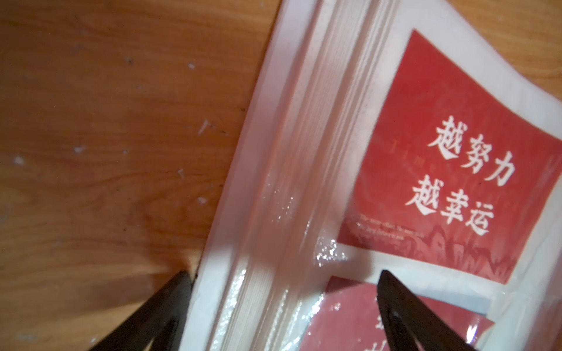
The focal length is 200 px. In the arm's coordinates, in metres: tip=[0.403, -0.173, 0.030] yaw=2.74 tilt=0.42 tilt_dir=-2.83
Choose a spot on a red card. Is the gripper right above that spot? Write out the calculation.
Red card: pixel (459, 174)
Spot straight below the gripper: (277, 274)
Gap right in the image ≈ 0.098 m
Gap up in the image ≈ 0.045 m
Image right, in the arm's axes = (cos(yaw), sin(yaw)) = (cos(2.74), sin(2.74)) = (-0.920, 0.391)
Image up, in the arm's axes = (-sin(yaw), cos(yaw)) = (-0.391, -0.920)
Move = gap right × image right + gap up × image up = 0.098 × (-0.920, 0.391) + 0.045 × (-0.391, -0.920) = (-0.108, -0.003) m
New position = tip + move = (0.403, -0.173) + (-0.108, -0.003) = (0.295, -0.176) m
Length of the move = √((-0.108)² + (-0.003)²) = 0.108 m
Lined up (within 0.02 m)? 0.108 ≥ 0.02, so no
